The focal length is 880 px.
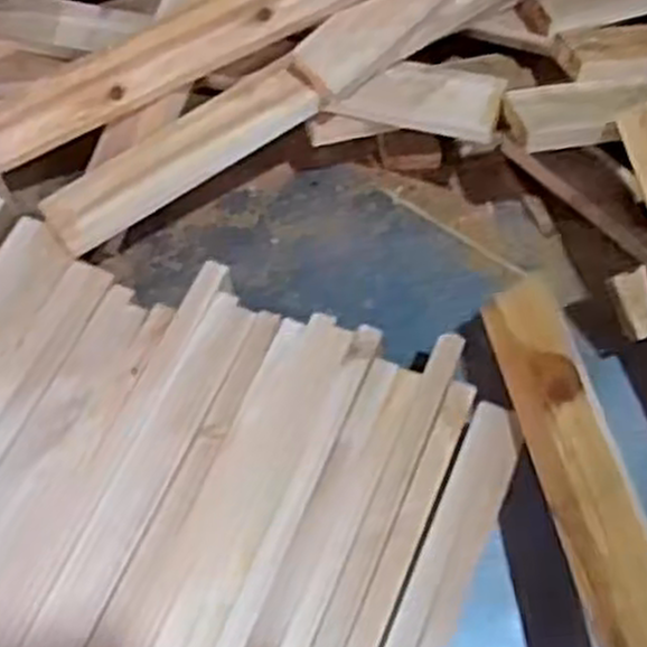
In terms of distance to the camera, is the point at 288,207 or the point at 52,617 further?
the point at 288,207

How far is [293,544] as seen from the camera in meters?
0.578

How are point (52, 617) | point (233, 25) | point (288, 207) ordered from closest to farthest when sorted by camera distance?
1. point (52, 617)
2. point (233, 25)
3. point (288, 207)

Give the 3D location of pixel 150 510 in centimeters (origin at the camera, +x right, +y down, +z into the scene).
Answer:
(-11.8, 12.7, 58.2)

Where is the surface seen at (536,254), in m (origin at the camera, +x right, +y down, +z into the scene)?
(0.181, -0.057, 0.770)

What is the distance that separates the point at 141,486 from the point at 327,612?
15.2 centimetres

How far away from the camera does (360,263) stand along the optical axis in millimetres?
760

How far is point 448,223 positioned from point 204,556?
37.1cm

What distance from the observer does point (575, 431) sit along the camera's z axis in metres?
0.574

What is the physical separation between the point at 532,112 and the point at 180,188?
276 mm

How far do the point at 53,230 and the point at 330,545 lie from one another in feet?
1.069

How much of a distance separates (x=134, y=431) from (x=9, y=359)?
0.114m

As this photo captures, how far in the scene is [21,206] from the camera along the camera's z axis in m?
0.767

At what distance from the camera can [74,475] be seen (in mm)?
594

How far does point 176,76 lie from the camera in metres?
0.708

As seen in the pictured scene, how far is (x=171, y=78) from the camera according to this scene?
2.322 feet

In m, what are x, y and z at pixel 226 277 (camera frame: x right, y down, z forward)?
(-0.077, -0.035, 0.692)

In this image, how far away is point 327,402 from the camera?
24.81 inches

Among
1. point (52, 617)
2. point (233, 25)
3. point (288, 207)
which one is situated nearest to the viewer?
point (52, 617)

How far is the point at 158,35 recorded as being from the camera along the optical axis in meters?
0.701

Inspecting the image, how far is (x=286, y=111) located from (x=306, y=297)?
0.150 m
